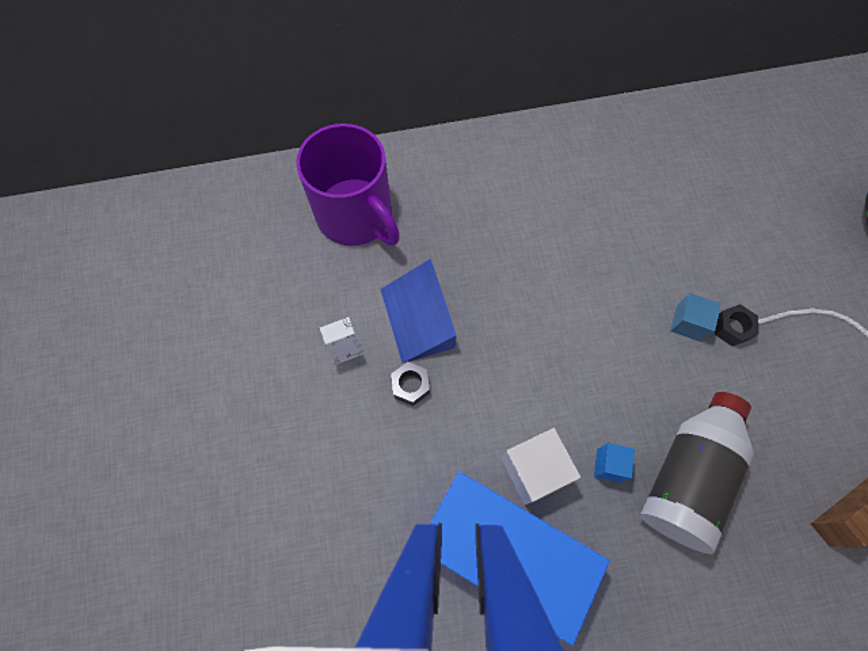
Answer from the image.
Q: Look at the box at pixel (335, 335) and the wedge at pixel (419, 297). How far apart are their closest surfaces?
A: 3.2 cm.
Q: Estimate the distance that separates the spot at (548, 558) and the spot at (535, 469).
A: 6.5 cm.
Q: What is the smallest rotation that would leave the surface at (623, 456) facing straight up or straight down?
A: 0°.
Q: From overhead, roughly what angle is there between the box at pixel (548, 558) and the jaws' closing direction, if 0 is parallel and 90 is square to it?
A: 29°.
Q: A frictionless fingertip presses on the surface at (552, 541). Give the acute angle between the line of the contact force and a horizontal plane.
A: 90°.
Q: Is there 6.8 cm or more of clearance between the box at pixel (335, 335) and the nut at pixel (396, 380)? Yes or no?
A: No.
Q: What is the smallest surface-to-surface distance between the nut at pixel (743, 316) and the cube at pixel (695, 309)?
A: 0.7 cm.
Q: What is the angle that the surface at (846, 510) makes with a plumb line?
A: 1°.
